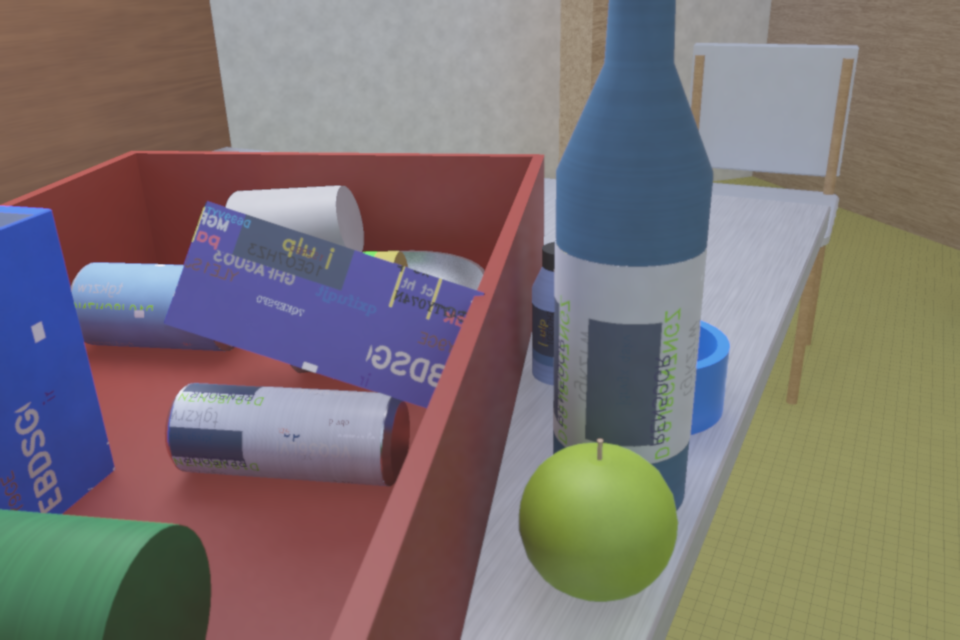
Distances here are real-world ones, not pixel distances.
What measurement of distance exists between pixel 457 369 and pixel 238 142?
3.218 metres

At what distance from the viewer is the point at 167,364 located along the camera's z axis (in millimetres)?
632

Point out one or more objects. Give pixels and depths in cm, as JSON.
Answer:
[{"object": "box", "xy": [318, 305], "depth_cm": 42.9}]

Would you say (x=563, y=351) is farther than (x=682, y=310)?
Yes

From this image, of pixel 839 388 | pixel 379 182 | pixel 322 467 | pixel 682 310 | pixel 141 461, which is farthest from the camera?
pixel 839 388

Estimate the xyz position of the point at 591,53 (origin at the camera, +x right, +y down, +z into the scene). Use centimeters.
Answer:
(41.1, -98.3, 303.0)

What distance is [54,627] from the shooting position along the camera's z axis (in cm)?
26.7

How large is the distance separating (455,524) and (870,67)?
3.669m

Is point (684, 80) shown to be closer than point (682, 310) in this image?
No

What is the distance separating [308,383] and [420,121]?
3.100 meters

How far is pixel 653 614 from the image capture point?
385 millimetres

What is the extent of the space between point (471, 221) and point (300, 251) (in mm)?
347

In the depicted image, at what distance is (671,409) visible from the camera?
1.377ft

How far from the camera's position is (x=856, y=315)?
2637 mm

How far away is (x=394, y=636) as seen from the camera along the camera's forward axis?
0.249 meters

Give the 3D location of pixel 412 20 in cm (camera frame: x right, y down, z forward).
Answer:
(-27.8, -123.6, 338.8)

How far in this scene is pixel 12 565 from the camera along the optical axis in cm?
28.0

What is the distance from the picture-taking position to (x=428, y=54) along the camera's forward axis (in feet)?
11.361
